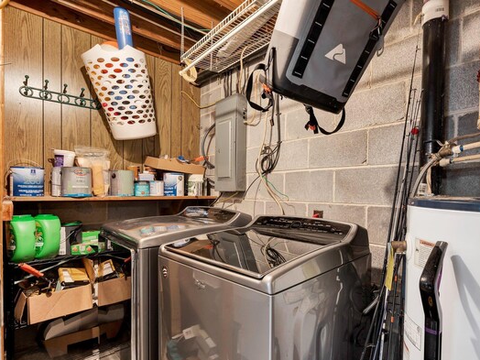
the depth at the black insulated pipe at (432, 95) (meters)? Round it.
1.2
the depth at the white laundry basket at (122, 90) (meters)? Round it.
1.9
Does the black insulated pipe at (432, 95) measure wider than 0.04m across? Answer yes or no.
Yes.
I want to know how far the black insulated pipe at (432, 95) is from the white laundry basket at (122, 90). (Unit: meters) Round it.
1.6
